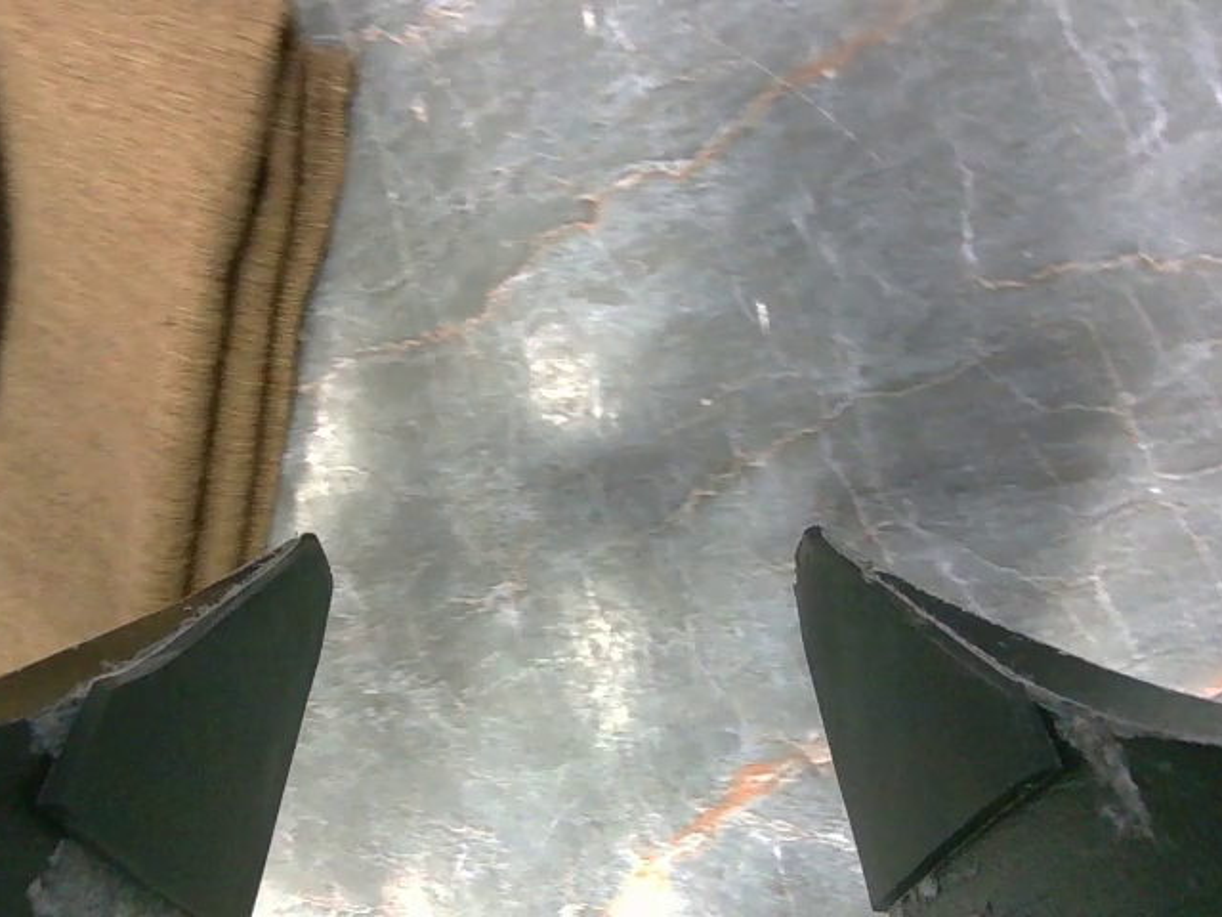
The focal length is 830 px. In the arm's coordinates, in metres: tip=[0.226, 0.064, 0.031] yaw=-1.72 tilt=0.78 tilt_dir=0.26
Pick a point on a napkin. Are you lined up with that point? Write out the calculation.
Napkin: at (50, 287)
Going straight down, the gripper lands at: (607, 519)
Error right in the picture ≈ -0.153 m
Error up in the picture ≈ 0.050 m
Picture right, in the arm's axes = (cos(yaw), sin(yaw)) = (cos(-1.72), sin(-1.72)) = (-0.149, -0.989)
Picture up, in the arm's axes = (-sin(yaw), cos(yaw)) = (0.989, -0.149)
Move = error right × picture right + error up × picture up = -0.153 × (-0.149, -0.989) + 0.050 × (0.989, -0.149) = (0.072, 0.144) m
New position = tip + move = (0.226, 0.064) + (0.072, 0.144) = (0.298, 0.208) m
Distance to move = √(0.072² + 0.144²) = 0.161 m
Lined up (within 0.02 m)? 0.161 ≥ 0.02, so no
